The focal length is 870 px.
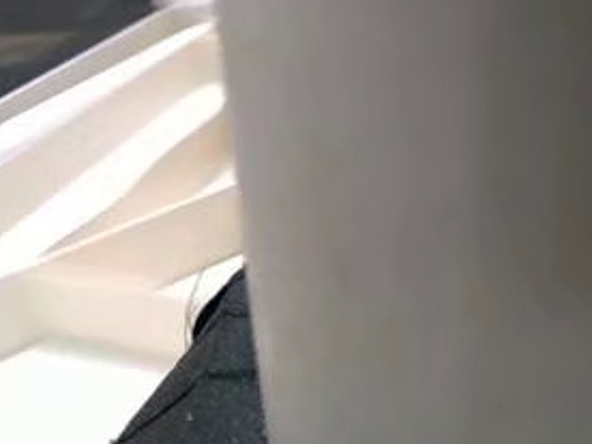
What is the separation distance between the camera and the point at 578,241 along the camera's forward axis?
0.161ft

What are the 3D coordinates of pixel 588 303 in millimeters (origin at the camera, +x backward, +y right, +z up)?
(-51, 17, -5)

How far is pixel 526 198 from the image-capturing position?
0.048 m

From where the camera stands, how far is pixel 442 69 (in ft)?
0.152

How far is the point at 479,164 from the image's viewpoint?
0.048 m

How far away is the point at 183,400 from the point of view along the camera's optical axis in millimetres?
71

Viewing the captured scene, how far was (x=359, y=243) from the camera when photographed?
5.4 cm

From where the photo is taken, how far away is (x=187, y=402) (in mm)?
71

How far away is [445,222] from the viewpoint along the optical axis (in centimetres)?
5.1

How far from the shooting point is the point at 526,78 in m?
0.045

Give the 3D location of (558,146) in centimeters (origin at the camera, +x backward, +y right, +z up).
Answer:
(-4.7, 1.4, 0.4)

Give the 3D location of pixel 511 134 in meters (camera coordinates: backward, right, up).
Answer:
(-0.047, 0.012, 0.005)
